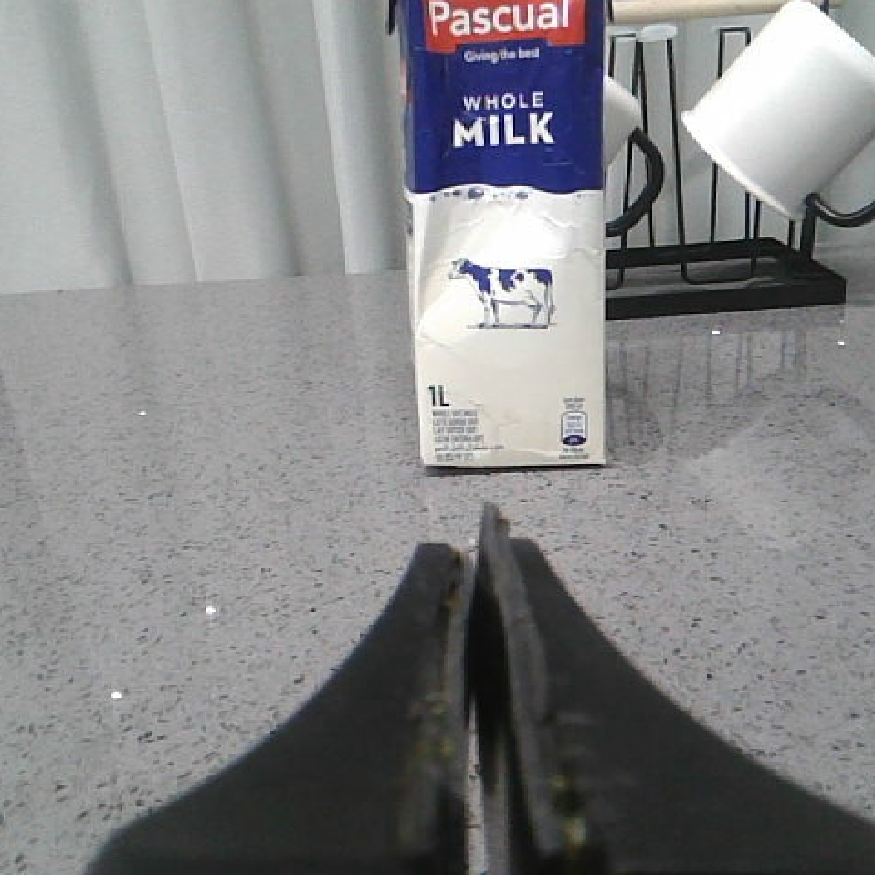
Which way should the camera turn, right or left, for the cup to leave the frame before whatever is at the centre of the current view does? Left.
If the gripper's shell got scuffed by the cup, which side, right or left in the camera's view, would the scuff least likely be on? Left.
